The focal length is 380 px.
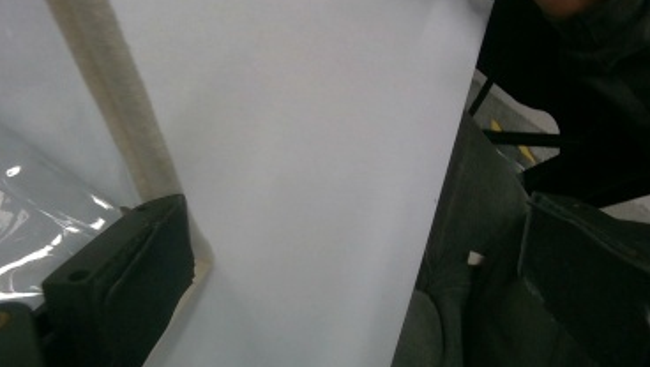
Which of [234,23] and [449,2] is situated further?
[449,2]

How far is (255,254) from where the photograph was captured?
0.187 m

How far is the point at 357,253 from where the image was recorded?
21.8 centimetres

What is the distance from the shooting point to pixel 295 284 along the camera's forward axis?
7.55 inches

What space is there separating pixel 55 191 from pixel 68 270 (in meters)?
0.120

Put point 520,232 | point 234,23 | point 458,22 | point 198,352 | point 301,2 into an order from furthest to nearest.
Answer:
point 520,232 → point 458,22 → point 301,2 → point 234,23 → point 198,352

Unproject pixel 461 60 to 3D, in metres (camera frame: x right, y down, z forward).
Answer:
(0.127, -0.114, 0.357)

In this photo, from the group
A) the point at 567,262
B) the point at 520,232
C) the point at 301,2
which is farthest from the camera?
the point at 520,232

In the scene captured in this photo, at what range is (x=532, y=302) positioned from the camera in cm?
33.2

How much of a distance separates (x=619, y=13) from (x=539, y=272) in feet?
1.310

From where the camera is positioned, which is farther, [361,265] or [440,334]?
[440,334]

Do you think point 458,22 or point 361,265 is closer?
point 361,265

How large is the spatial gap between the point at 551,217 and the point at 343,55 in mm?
225

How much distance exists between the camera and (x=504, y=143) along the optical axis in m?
1.418

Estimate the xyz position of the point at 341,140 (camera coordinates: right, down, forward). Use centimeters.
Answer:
(1.1, -2.8, 24.7)

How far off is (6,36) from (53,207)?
3.46 inches

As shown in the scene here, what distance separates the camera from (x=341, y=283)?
0.671 ft

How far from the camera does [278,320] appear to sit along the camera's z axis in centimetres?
18.0

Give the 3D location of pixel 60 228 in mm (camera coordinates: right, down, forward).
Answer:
(-107, 18, 152)

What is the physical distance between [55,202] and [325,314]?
0.431 ft

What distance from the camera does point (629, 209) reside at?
161.5cm

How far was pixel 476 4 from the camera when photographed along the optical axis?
0.414 metres

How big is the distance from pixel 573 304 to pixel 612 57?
41.6 cm
